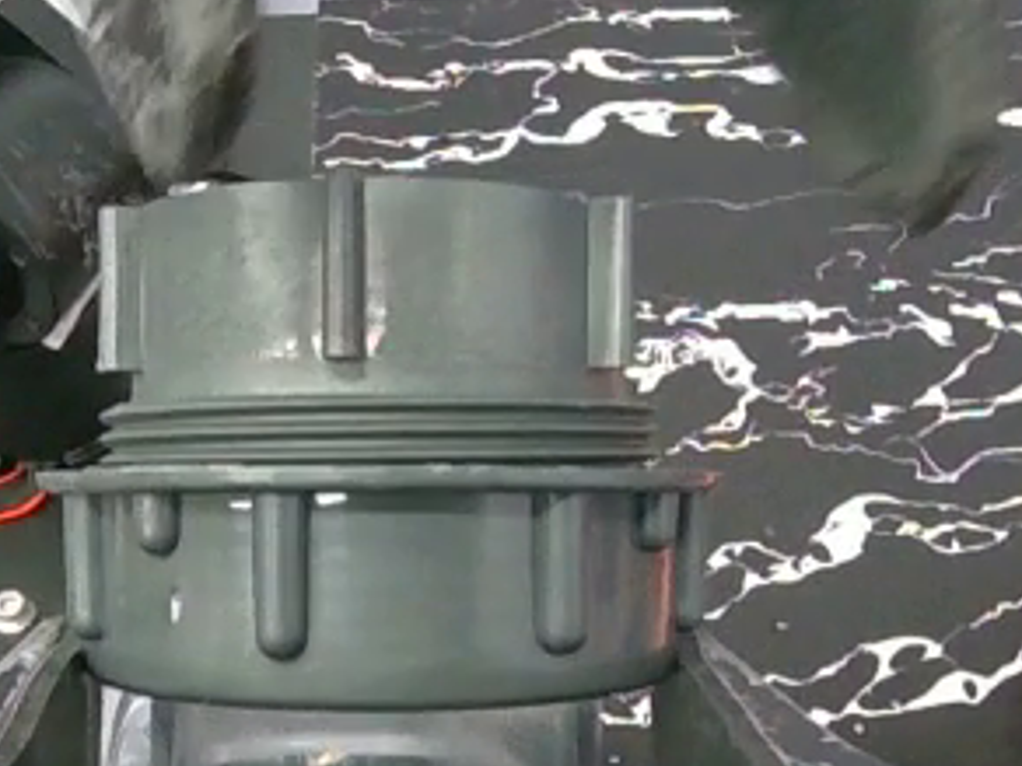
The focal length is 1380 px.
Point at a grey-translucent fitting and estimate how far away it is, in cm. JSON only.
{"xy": [383, 494], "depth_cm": 11.4}
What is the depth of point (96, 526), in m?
0.126
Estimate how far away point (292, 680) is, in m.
0.113
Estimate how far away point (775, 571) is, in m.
0.433
